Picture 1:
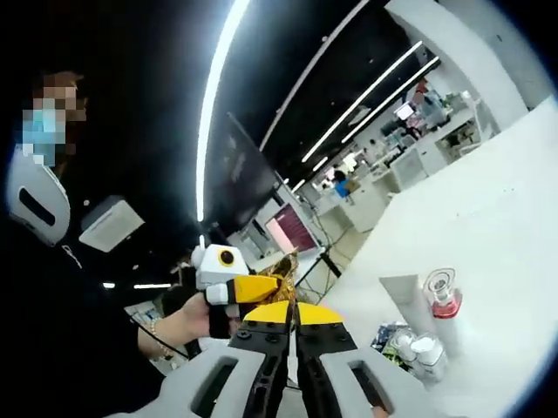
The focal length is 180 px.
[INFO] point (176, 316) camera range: 22.3 cm.
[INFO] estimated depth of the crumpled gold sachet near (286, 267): 15.0 cm.
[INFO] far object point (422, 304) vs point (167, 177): Point (167, 177).
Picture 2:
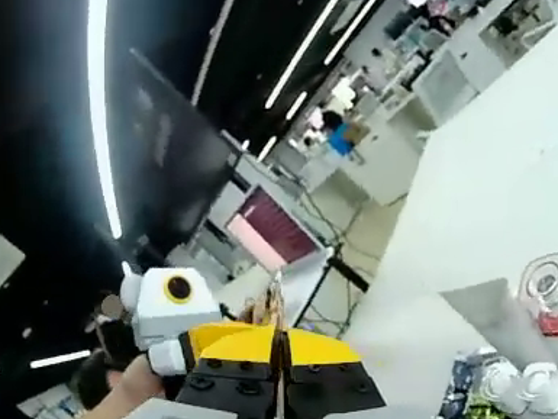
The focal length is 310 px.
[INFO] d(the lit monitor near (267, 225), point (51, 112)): 227.5 cm.
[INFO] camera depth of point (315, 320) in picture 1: 8.4 cm.
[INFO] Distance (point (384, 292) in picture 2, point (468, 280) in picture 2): 24.5 cm.
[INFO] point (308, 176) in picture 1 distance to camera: 548.0 cm.
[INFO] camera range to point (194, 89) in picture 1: 153.4 cm.
